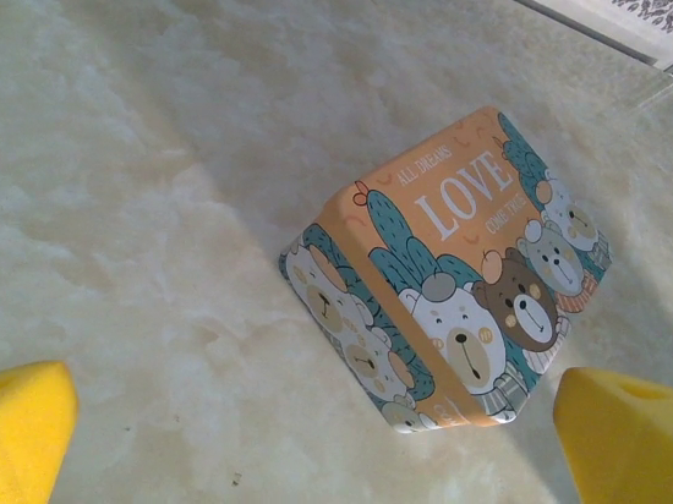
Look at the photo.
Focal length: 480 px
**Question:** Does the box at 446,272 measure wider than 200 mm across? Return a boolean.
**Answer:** False

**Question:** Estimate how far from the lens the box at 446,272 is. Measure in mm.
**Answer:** 232 mm.

